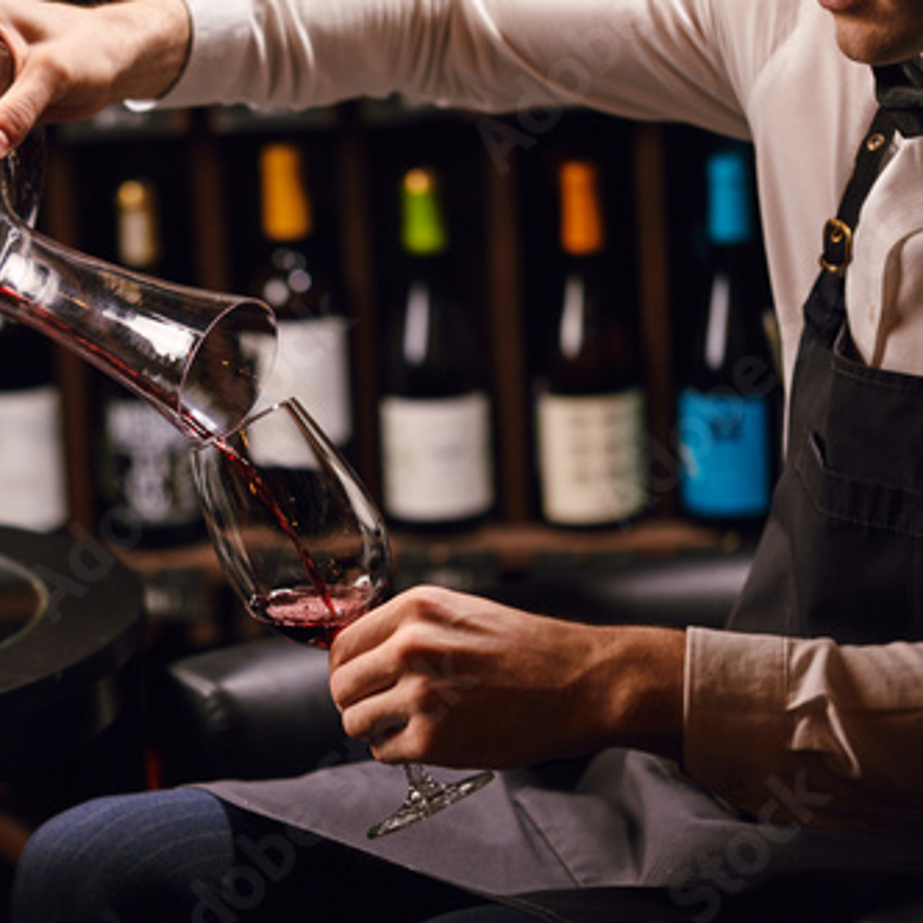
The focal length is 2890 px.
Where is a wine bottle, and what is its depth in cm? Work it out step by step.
Position in the image: (729, 362)
Opposite edges: (727, 524), (735, 148)
Apparent size = √((735 − 727)² + (524 − 148)²) = 376 px
Real size ≈ 30.6 cm
Depth = focal length × real size / apparent size = 2890 × 30.6 / 376 = 235.2 cm
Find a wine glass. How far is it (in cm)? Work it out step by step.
Position in the image: (304, 549)
Opposite edges: (243, 426), (432, 810)
Apparent size = √((432 − 243)² + (810 − 426)²) = 428 px
Real size ≈ 21.9 cm
Depth = focal length × real size / apparent size = 2890 × 21.9 / 428 = 147.9 cm
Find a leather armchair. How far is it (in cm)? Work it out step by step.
Position in the image: (290, 676)
Opposite edges: (157, 738), (746, 560)
Apparent size = √((746 − 157)² + (738 − 560)²) = 615 px
Real size ≈ 37.2 cm
Depth = focal length × real size / apparent size = 2890 × 37.2 / 615 = 174.8 cm
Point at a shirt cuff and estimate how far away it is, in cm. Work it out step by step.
Position in the image: (735, 713)
Opposite edges: (735, 635), (738, 807)
Apparent size = √((738 − 735)² + (807 − 635)²) = 172 px
Real size ≈ 8.5 cm
Depth = focal length × real size / apparent size = 2890 × 8.5 / 172 = 142.8 cm
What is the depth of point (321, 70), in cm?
182.7
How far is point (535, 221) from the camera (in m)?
2.493
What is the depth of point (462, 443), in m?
2.352
